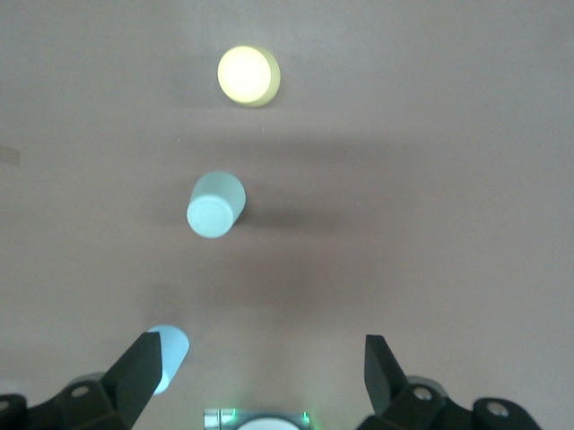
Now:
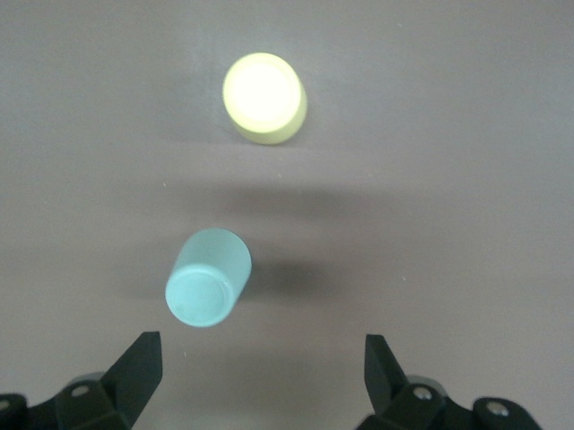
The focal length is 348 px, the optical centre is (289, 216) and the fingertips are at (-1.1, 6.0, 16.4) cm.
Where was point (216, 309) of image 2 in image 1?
[222, 225]
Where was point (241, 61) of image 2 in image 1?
[230, 51]
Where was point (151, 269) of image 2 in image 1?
[172, 202]
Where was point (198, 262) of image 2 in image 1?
[209, 193]
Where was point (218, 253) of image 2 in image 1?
[222, 187]
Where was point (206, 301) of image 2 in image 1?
[215, 220]
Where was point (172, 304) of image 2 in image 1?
[192, 222]
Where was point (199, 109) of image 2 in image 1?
[200, 83]
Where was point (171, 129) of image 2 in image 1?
[180, 98]
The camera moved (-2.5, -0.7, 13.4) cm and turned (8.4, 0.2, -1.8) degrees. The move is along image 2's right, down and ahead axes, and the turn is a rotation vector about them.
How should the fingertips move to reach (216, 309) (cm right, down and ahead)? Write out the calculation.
Match in image 1: (222, 225)
Lens distortion: small
With the camera's turn undone = (222, 225) rotated by (-8.4, -0.2, 1.8) degrees = (219, 274)
Disparity in y = 274 - 309 = -35 px
Pixels from centre = 274 - 216 = 58 px
Depth = (focal length × move down - pixels from centre × move ahead) / disparity = (348 × (-0.7) - 58 × 13.4) / (-35) = (-243.6 - 777.2) / (-35) = -1020.8 / (-35) = 29.2 cm
Right of the camera = (x - centre x) × depth / focal length = (216 - 289) × 29.2 / 348 = -6.1 cm
Down from the camera = (y - centre y) × depth / focal length = (309 - 216) × 29.2 / 348 = 7.8 cm
Offset = (right, down, depth) - fingertips = (-6.1, 7.8, 29.2) - (-1.1, 6.0, 16.4) = (-5.0, 1.8, 12.8) cm
Between the fingers? no
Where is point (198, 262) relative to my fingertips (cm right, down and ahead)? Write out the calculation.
Match in image 1: (209, 193)
Lens distortion: small, but the point shifts too little to triangulate reliably
Depth ≈ 28.2 cm
Right of the camera = (x - centre x) × depth / focal length = (198 - 289) × 28.2 / 348 = -7.4 cm
Down from the camera = (y - centre y) × depth / focal length = (262 - 216) × 28.2 / 348 = 3.7 cm
Offset = (right, down, depth) - fingertips = (-7.4, 3.7, 28.2) - (-1.1, 6.0, 16.4) = (-6.3, -2.3, 11.8) cm
Between the fingers? no
